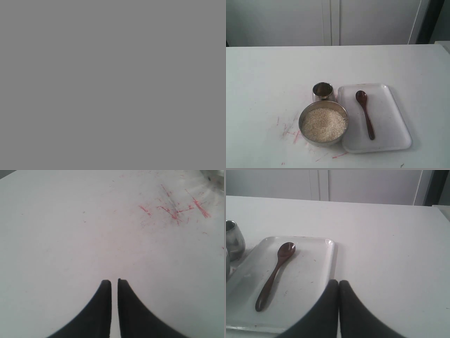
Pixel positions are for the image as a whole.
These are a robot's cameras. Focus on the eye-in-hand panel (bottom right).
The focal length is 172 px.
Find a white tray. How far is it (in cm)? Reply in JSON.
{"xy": [310, 279], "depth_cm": 36.2}
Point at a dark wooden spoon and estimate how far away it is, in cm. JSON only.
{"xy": [275, 272], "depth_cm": 37.1}
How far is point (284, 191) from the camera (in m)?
1.097
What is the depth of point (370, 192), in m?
1.038
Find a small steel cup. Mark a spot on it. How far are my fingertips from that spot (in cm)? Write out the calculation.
Where the fingertips would meet: at (336, 291), depth ≈ 12.0 cm
Small steel cup: at (233, 240), depth ≈ 39.6 cm
Forward = object depth − fingertip depth = 39.6 − 12.0 = 27.6 cm
Right of the fingertips ≈ -23.7 cm
Down from the fingertips ≈ -4.5 cm
Total distance = √(forward² + right² + down²) = √(27.6² + (-23.7)² + (-4.5)²) = 36.7 cm
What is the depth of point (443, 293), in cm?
32.9
